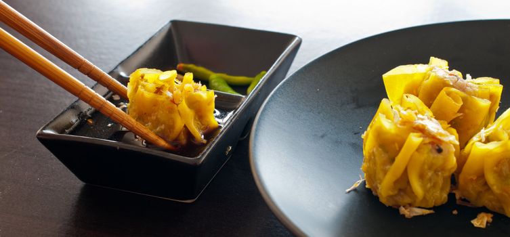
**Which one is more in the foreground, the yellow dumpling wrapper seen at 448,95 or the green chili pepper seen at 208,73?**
yellow dumpling wrapper

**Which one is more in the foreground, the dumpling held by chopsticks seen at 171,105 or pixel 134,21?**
dumpling held by chopsticks seen at 171,105

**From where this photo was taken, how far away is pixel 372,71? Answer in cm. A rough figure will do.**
39

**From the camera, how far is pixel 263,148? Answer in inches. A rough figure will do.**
13

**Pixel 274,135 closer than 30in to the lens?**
Yep.

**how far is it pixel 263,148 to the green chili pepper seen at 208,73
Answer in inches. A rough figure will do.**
5

